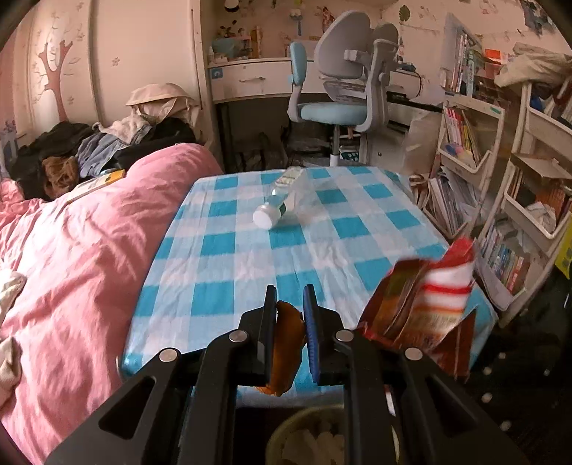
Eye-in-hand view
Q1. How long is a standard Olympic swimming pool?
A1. An Olympic swimming pool is 50 metres long.

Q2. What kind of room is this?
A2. It is a lived-in bedroom with a desk area at the back.

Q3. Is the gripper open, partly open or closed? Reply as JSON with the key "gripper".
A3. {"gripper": "partly open"}

Q4. Is point (322, 231) or is point (368, 92) the farther one from the camera?
A4. point (368, 92)

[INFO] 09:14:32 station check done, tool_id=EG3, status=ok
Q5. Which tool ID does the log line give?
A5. EG3

Q6. How much larger is the depth of point (377, 215) than that of the point near (287, 349)? Roughly is fine.
A6. about 31 cm

Q7. Give me the depth of point (416, 319). Roughly is fine.
A7. about 10 cm

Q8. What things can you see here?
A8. I can see a checked table, a bottle, a shiny red and brown packet, an orange-brown scrap, a bed with pink covers, a pile of clothes, a desk, an office chair and shelves of books.

Q9. Which is more close to camera, point (327, 58) or point (110, 227)?
A9. point (110, 227)

